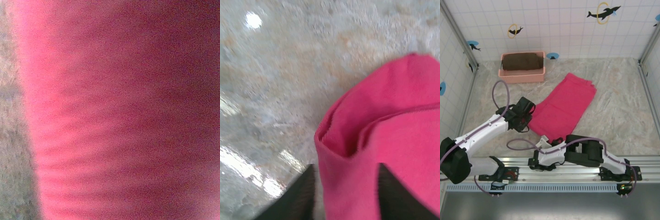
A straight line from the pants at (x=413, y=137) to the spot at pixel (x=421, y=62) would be 3 inches long.
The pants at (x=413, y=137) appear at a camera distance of 8 inches.
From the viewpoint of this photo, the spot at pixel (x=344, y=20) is 7 inches away.
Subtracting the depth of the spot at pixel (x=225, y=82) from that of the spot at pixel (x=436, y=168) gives 2 inches.
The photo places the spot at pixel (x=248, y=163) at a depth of 7 inches.
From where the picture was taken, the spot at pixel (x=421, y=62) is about 8 inches away.
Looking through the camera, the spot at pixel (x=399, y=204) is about 2 inches away.
